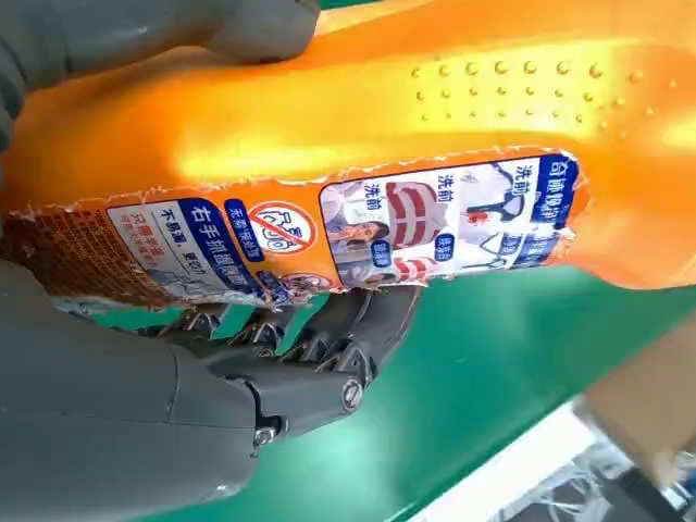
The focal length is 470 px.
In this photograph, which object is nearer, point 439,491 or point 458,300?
point 458,300

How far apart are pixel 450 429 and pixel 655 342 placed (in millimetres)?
321

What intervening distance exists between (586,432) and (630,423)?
0.271 ft

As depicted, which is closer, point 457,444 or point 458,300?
point 458,300

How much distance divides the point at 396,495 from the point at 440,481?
0.238 feet

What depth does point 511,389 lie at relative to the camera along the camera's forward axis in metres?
0.571

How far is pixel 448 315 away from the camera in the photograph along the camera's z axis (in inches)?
16.88

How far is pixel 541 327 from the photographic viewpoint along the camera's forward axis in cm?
51.9

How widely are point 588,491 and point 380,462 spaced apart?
0.498 meters

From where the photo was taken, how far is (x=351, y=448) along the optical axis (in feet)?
1.591

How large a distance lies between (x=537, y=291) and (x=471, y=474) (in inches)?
12.87

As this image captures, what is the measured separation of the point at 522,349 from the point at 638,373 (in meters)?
0.232

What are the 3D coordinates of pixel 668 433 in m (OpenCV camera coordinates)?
(0.389, 0.210, 0.590)

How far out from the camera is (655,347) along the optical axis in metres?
0.651

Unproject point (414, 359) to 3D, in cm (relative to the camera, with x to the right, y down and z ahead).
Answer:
(6.2, 9.2, 44.5)

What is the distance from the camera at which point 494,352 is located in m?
0.505

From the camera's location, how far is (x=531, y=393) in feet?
1.967

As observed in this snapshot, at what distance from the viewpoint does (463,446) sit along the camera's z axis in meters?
0.607

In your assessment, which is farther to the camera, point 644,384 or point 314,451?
point 644,384

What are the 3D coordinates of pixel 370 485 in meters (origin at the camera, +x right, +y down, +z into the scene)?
(0.025, 0.264, 0.552)

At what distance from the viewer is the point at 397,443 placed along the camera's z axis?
522 millimetres
